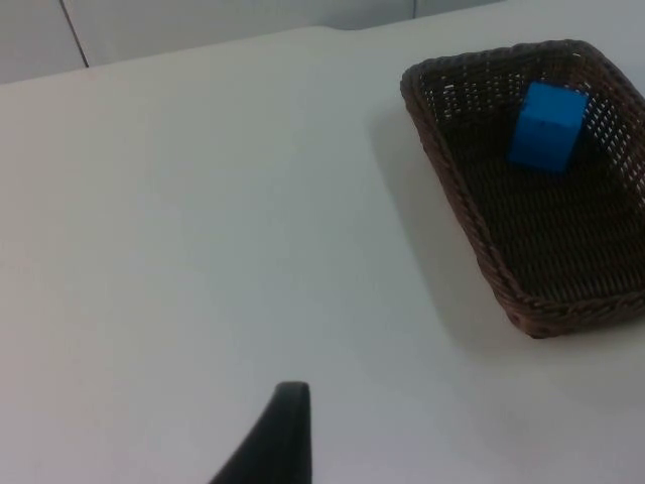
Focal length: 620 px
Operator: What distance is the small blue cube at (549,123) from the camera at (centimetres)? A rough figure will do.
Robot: approximately 51 cm
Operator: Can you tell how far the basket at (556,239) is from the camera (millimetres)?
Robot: approximately 497 mm
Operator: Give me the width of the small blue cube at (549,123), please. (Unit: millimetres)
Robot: approximately 49 mm
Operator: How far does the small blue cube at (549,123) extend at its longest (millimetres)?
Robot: approximately 69 mm
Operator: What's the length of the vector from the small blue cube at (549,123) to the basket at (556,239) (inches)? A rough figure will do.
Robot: approximately 4 in
